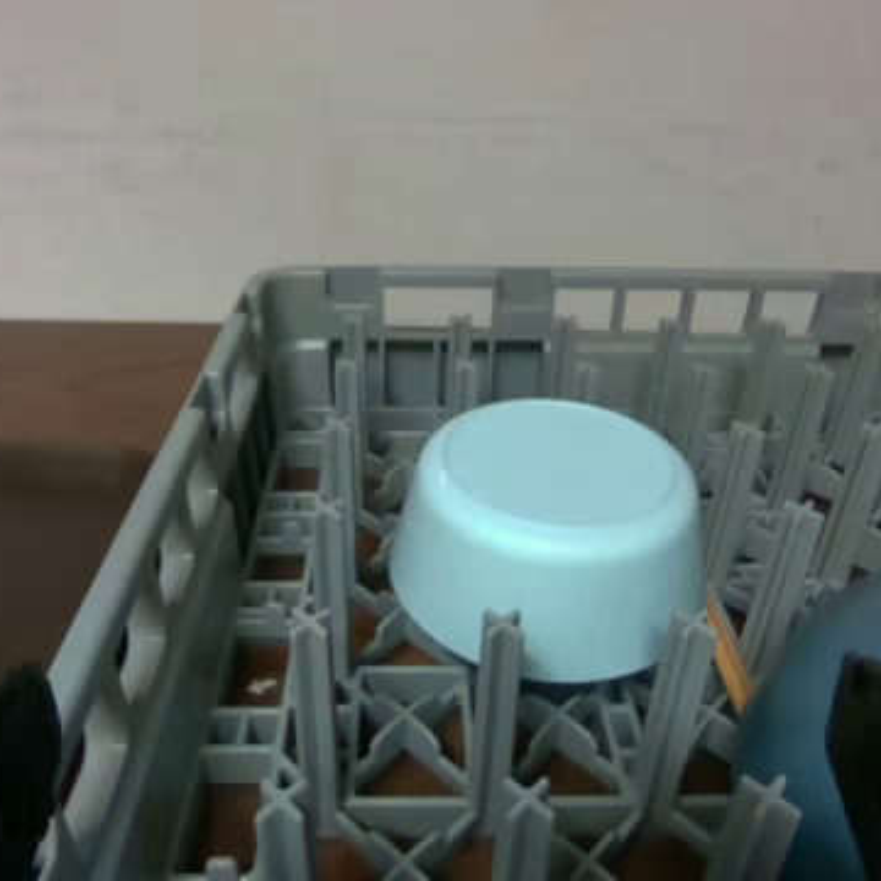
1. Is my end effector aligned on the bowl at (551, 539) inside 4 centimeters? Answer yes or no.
no
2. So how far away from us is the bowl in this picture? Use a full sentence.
The camera sees the bowl at a depth of 24.3 centimeters.
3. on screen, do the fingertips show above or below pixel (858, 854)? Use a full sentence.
In the image, the fingertips are above pixel (858, 854).
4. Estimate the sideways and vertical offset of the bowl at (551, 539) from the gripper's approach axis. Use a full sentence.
The alignment correction needed for the bowl at (551, 539) in gripper coordinates is 3.7 centimeters to the right and 5.8 centimeters down.
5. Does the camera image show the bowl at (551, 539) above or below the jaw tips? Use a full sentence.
The bowl at (551, 539) appears above the jaw tips in the camera image.
